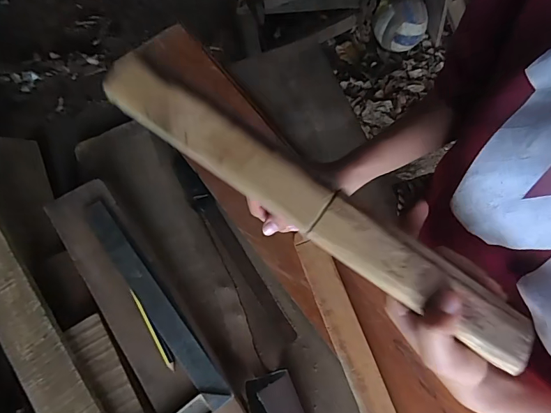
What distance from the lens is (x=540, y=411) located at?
0.24 meters

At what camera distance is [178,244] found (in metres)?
0.54

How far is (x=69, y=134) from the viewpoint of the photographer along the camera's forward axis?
165.2 centimetres

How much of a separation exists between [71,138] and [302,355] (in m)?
1.46

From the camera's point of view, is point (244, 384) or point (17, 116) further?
point (17, 116)

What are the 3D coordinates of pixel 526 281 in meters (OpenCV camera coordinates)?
(0.171, 0.051, 0.245)

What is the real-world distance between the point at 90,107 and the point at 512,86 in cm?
170.9

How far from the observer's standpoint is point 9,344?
0.49 meters

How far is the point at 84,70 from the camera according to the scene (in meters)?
1.70

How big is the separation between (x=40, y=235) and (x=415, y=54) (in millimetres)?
1459

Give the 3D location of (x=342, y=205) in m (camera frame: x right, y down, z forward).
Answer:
(0.043, 0.000, 0.239)

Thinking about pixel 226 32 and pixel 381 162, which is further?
pixel 226 32

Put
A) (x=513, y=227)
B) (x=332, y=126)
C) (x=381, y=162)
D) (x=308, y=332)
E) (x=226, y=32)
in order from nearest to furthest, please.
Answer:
(x=513, y=227) < (x=381, y=162) < (x=308, y=332) < (x=332, y=126) < (x=226, y=32)

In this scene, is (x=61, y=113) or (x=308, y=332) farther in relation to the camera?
(x=61, y=113)

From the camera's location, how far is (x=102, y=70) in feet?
5.54

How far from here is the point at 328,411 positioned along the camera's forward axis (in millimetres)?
486

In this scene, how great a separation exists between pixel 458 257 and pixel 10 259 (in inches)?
20.31

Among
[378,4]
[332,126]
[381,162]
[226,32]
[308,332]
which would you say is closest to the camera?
[381,162]

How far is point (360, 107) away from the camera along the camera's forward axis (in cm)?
147.5

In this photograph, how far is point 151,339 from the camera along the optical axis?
482 mm

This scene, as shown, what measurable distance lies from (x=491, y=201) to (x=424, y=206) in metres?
0.04

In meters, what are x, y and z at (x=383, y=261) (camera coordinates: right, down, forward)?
(0.066, 0.034, 0.231)

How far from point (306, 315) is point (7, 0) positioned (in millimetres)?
1980
